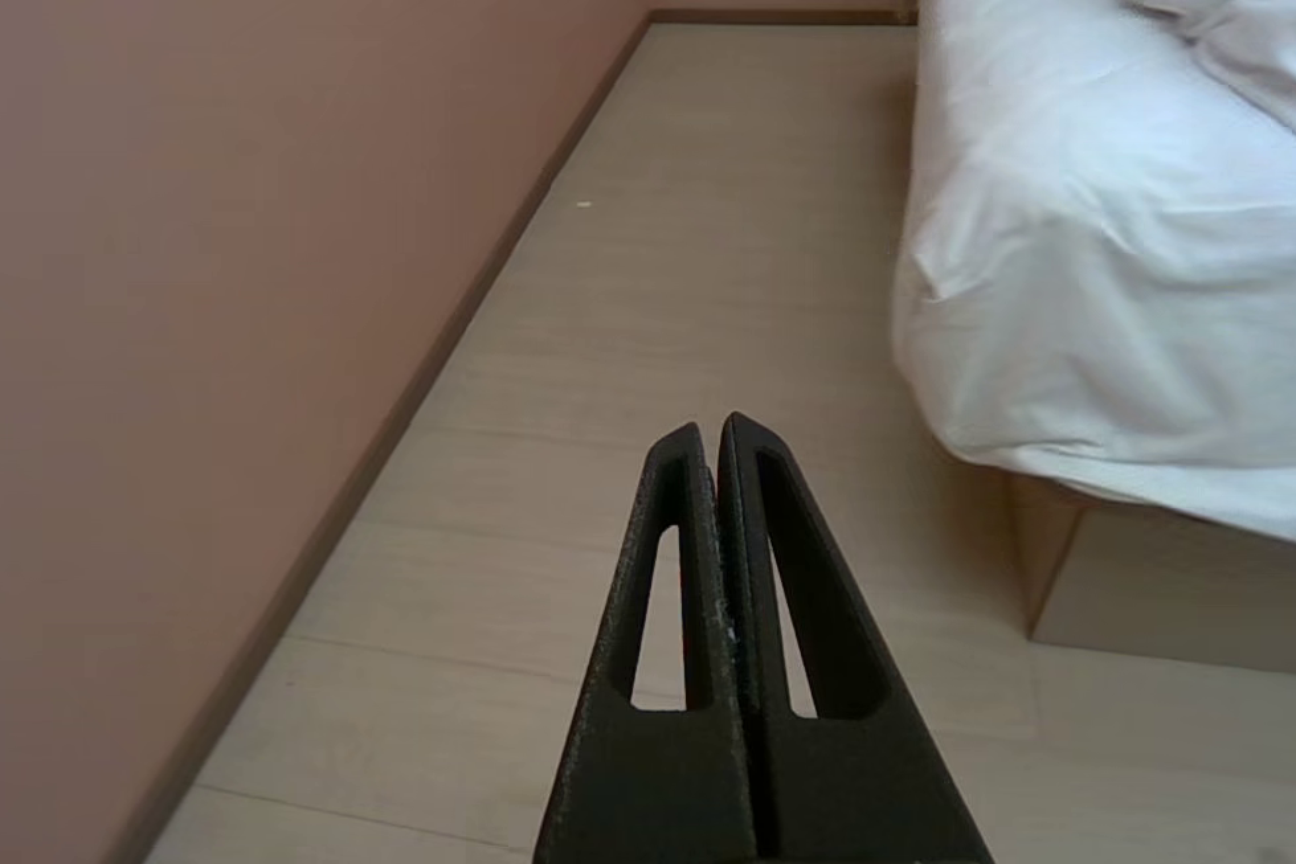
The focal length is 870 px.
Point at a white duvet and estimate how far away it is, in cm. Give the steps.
Location: (1192, 295)
Endpoints: (1180, 510), (1221, 86)
Size in pixels = sqrt((1221 - 1180)^2 + (510 - 86)^2) = 426 px
Real size ≈ 32.5 cm
Distance = focal length * real size / size in pixels = 870 * 32.5 / 426 = 66.4 cm
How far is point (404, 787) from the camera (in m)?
0.902
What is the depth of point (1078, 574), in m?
0.896
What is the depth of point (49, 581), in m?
0.723
